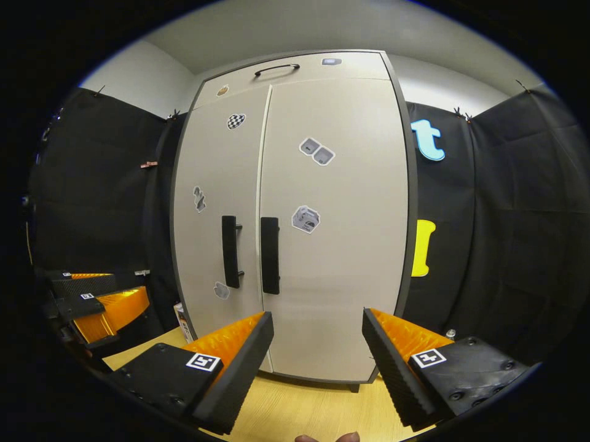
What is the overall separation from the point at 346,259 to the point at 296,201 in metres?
0.129

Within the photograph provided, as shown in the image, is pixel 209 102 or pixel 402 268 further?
pixel 209 102

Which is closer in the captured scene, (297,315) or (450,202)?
(297,315)

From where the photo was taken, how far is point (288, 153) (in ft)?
1.012

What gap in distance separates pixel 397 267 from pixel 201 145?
0.458m

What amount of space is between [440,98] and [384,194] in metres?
1.193

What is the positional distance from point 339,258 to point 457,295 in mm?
944

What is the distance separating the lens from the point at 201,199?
352 mm

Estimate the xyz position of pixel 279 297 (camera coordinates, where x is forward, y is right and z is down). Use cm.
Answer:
(31.5, -2.8, 14.9)

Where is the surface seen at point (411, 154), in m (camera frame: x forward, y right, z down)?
(0.267, 0.190, -0.129)

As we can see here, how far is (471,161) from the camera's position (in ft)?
2.215

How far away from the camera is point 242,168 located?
0.328 metres

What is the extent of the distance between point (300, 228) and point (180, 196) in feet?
0.892

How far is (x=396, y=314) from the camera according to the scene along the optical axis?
0.893 feet

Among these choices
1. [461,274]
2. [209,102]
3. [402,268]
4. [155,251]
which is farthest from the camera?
[155,251]

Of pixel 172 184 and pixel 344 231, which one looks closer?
pixel 344 231

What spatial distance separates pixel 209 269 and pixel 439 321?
3.683 ft

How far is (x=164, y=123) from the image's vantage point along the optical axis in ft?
2.872

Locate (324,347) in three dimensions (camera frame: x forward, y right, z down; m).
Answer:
(0.302, 0.051, 0.278)

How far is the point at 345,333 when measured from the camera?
0.293 meters

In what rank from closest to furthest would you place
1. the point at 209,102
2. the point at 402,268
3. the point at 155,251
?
the point at 402,268 → the point at 209,102 → the point at 155,251

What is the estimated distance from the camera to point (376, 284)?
0.280m

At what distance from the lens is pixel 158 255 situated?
87.2 cm
